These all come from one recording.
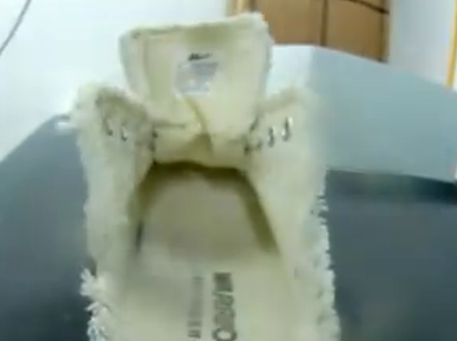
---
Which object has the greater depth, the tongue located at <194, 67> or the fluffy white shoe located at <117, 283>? The tongue.
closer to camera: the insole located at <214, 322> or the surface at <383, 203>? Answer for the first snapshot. The insole located at <214, 322>.
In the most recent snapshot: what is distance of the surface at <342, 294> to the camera About 17cm.
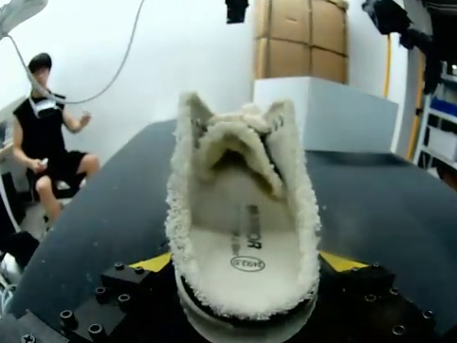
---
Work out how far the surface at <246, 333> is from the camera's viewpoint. About 6cm.
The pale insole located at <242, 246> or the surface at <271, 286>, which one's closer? The surface at <271, 286>.
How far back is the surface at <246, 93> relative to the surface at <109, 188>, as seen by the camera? About 126cm.
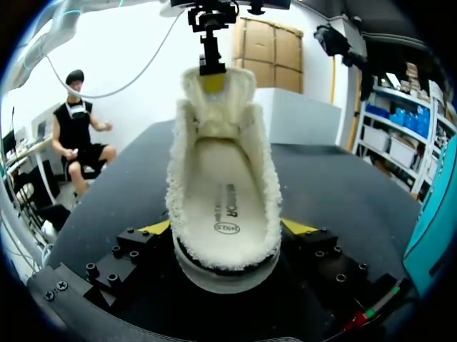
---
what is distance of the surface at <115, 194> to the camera About 15cm.
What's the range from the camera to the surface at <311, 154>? About 33cm.
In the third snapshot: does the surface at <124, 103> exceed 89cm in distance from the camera Yes.
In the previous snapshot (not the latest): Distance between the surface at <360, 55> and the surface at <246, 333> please About 203cm.
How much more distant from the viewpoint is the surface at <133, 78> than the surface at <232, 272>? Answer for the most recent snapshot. About 106cm.
